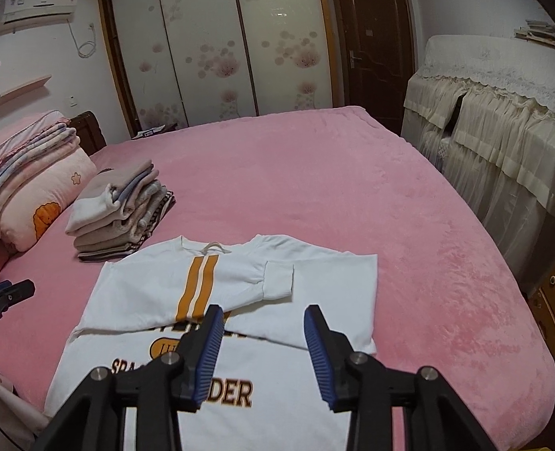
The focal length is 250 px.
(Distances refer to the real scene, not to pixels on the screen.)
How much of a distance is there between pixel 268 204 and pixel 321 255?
0.222 meters

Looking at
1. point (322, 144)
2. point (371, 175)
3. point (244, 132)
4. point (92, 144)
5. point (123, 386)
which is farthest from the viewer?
point (92, 144)

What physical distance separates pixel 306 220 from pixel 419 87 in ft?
5.416

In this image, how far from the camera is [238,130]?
1.263 meters

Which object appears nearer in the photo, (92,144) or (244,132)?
(244,132)

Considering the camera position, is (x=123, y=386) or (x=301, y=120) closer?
(x=123, y=386)

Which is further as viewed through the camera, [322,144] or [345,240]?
[322,144]

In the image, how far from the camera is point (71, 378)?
0.245 meters

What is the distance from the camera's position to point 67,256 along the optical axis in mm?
539

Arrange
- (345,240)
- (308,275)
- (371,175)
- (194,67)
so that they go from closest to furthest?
(308,275)
(345,240)
(371,175)
(194,67)

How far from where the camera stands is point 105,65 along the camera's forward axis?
1.663 meters

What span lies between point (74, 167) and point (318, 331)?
129.7 cm

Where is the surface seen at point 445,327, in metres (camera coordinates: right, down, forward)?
(0.249, 0.141, 0.275)

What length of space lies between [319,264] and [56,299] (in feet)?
2.043

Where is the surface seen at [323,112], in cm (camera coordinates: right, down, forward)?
(28.4, -68.8, 136.7)

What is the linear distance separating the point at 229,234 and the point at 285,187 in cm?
21.5

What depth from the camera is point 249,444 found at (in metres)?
0.194

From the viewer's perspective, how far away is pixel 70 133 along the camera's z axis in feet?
2.648

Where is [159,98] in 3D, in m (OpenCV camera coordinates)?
(-1.174, -1.336, 2.066)

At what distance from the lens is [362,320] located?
1.011 ft

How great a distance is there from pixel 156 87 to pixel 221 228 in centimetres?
230.3

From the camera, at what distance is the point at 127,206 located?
1.618 feet

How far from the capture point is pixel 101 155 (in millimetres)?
1489
